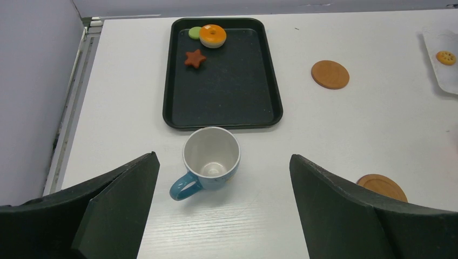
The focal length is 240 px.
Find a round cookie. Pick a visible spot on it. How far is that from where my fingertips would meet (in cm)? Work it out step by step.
Where the fingertips would meet: at (224, 158), depth ≈ 14.9 cm
Round cookie: at (329, 73), depth ≈ 55.8 cm
Ahead = object depth - fingertip depth = 55.8 - 14.9 = 40.9 cm
Right of the fingertips ≈ 23.8 cm
Down from the fingertips ≈ -15.8 cm
Total distance = sqrt(ahead^2 + right^2 + down^2) = sqrt(40.9^2 + 23.8^2 + (-15.8)^2) = 49.9 cm
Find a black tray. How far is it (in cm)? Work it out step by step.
Position in the image: (223, 94)
Opposite edges: (167, 74), (274, 74)
Size in the image = 274 - 167 = 107 px
Real size ≈ 24.1 cm
Distance from the camera = focal length * real size / size in the image = 240 * 24.1 / 107 = 54.1 cm
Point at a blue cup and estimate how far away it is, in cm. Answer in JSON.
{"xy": [212, 147], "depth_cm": 38.3}
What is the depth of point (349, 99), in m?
0.524
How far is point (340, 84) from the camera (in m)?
0.540
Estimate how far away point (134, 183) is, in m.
0.113
